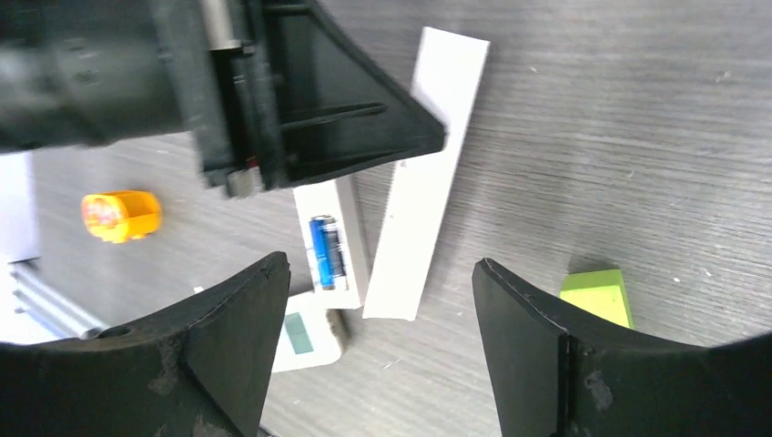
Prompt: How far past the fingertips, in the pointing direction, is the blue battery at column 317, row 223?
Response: 6.9 centimetres

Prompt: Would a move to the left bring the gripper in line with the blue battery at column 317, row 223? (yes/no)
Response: Yes

